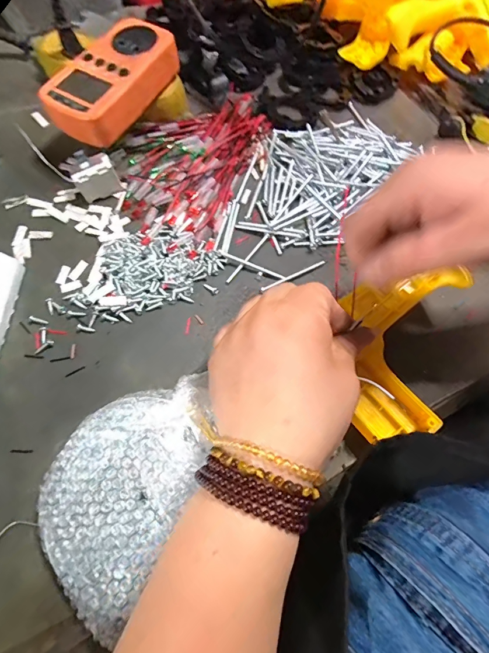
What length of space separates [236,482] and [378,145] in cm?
35.9

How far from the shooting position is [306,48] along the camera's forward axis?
0.42 m

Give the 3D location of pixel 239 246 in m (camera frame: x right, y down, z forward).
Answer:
(-0.004, -0.071, 0.330)

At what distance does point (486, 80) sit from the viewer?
388mm

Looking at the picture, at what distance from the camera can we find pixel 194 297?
1.007ft

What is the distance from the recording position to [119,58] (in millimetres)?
324

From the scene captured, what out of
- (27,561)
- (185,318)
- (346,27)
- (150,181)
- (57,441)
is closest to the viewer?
(27,561)

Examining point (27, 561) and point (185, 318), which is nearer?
point (27, 561)

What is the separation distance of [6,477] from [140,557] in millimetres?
107

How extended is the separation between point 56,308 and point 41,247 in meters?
0.07

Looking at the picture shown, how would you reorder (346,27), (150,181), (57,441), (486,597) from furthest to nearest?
(346,27)
(150,181)
(57,441)
(486,597)

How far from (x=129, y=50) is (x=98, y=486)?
0.36 metres

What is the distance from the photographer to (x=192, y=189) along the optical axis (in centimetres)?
34.1

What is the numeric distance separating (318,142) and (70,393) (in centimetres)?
33.1

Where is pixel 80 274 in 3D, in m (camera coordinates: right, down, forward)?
(-0.139, -0.044, 0.312)

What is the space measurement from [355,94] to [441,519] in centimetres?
44.1

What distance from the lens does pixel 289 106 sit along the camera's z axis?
1.371ft

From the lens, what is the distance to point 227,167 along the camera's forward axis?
355mm

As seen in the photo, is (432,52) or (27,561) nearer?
(27,561)

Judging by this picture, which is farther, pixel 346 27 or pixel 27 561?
pixel 346 27

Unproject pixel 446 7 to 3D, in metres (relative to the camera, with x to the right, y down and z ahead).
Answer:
(0.234, -0.371, 0.428)

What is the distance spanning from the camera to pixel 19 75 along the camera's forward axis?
0.42m

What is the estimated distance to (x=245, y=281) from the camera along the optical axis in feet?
1.04
